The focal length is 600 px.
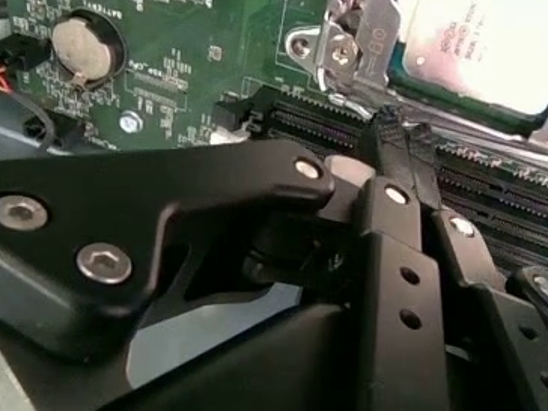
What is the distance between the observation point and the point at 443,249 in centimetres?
11.3

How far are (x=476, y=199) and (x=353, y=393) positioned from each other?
0.388 ft

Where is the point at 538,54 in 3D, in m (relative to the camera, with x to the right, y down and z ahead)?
(0.063, -0.036, 0.135)

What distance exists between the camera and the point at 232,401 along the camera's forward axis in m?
0.068

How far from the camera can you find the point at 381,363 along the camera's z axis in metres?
0.070

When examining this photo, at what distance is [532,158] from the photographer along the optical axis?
0.158 meters

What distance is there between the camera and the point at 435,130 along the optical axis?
0.164 metres

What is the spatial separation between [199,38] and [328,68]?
1.63 inches

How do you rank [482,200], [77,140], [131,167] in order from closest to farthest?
1. [131,167]
2. [482,200]
3. [77,140]

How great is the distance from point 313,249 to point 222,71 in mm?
88

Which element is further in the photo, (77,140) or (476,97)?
(77,140)

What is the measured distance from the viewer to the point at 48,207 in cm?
7.8

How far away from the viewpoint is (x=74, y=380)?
71mm

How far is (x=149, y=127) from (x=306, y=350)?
14.1 centimetres

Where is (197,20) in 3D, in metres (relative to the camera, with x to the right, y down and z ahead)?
(-0.021, -0.053, 0.174)

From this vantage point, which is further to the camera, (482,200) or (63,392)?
(482,200)

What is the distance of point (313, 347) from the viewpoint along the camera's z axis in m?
0.080

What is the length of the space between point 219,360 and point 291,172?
45 mm

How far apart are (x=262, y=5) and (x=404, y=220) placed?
83 mm

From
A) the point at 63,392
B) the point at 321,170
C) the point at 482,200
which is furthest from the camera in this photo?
the point at 482,200

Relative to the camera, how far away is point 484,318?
0.092 meters

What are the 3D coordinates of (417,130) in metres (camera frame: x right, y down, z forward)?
(0.038, -0.020, 0.154)

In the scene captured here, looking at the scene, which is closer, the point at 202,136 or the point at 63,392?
the point at 63,392
